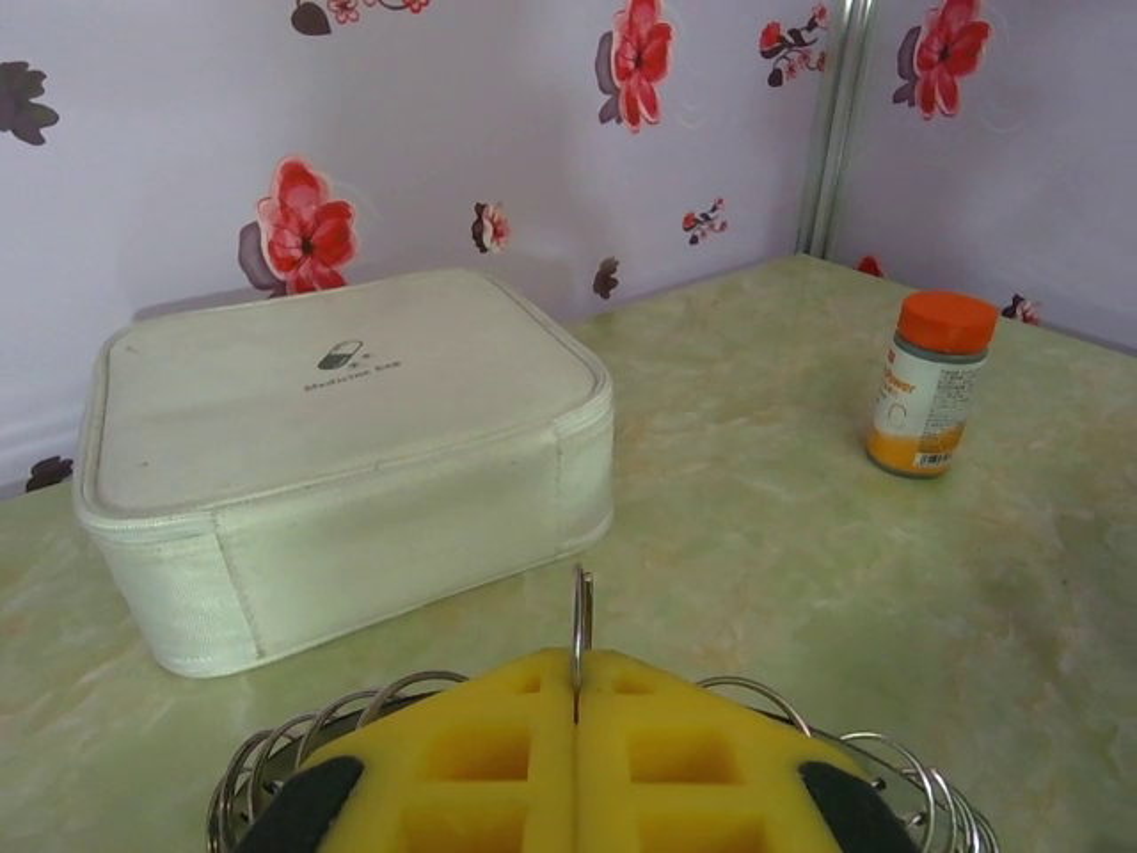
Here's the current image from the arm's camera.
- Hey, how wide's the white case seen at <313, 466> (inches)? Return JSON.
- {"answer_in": 9.8}
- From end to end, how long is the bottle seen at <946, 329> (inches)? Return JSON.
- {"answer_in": 4.5}
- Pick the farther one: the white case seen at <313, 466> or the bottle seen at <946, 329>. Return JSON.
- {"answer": "bottle"}
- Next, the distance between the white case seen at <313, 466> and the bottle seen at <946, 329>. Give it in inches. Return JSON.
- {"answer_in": 13.7}
